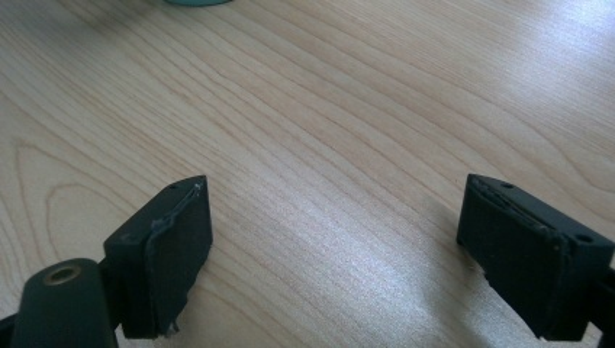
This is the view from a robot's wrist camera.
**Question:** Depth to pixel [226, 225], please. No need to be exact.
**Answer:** approximately 0.11 metres

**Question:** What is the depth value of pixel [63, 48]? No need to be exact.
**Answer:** approximately 0.15 metres

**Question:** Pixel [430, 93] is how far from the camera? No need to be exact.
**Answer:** approximately 0.13 metres

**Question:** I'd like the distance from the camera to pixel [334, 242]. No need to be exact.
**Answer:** approximately 0.10 metres

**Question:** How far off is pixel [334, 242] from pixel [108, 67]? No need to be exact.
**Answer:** approximately 0.13 metres

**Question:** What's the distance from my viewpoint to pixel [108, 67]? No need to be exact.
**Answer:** approximately 0.14 metres

